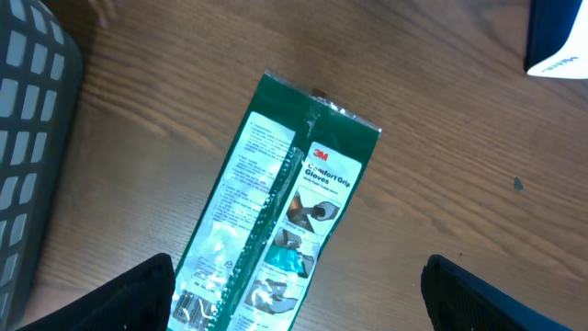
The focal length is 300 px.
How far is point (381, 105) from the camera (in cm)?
32.4
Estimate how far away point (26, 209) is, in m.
0.26
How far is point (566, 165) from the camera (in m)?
0.34
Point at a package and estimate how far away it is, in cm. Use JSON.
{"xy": [292, 169], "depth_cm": 30.6}
